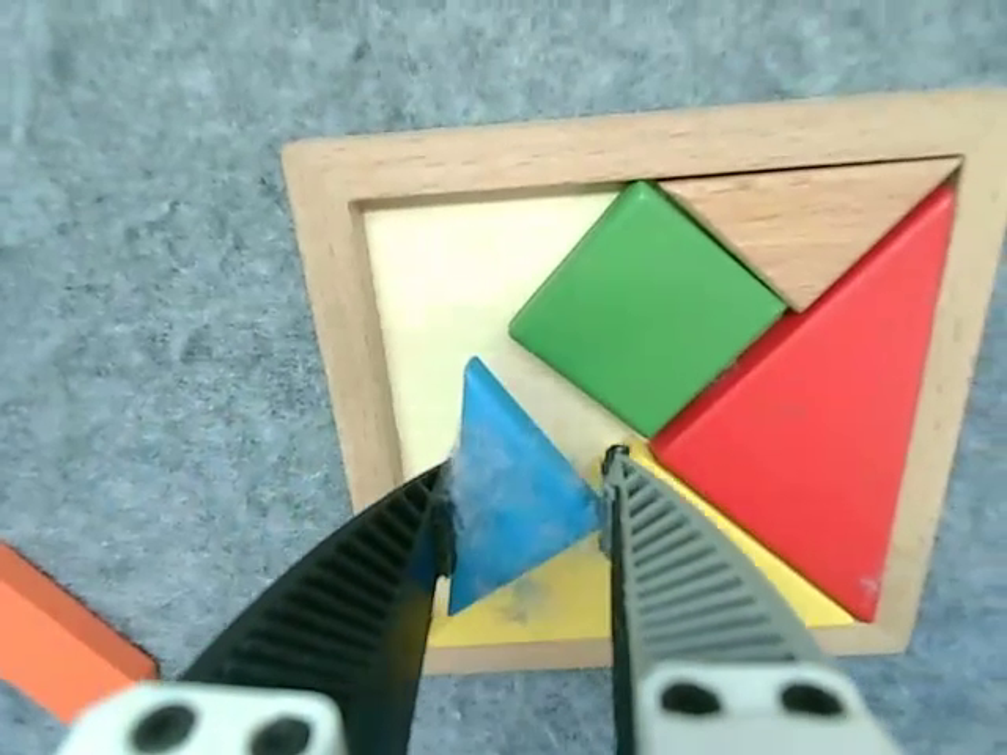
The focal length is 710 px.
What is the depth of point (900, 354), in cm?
12.8
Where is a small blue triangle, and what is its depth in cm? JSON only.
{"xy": [520, 496], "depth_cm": 11.5}
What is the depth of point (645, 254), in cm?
12.1
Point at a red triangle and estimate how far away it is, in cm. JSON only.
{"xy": [818, 427], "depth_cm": 13.4}
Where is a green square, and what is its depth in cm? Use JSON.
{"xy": [645, 307], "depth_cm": 12.5}
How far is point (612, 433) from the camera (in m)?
0.143
